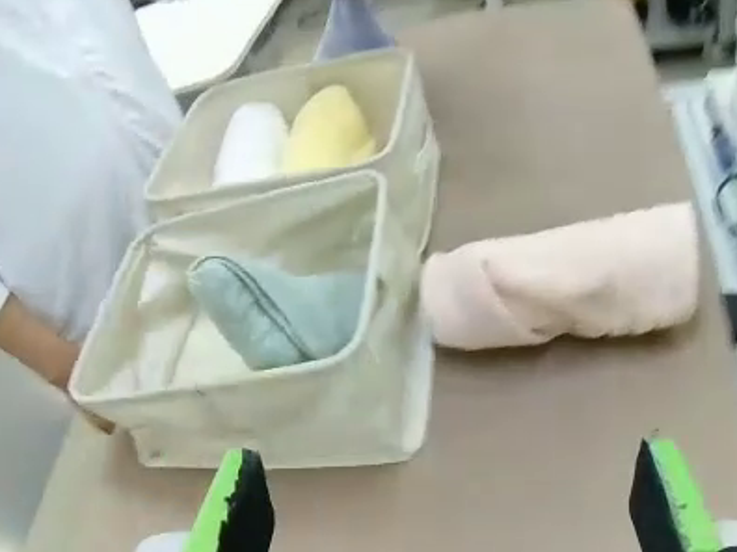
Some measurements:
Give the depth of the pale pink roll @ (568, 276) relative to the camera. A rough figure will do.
522 millimetres
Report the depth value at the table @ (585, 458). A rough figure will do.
494 millimetres
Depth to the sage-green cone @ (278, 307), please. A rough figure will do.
490 millimetres
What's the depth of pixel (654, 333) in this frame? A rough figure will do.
550 millimetres
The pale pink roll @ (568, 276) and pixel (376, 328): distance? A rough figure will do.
159 millimetres
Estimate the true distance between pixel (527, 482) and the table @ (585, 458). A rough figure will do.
49 millimetres
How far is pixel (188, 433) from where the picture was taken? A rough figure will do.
547 millimetres
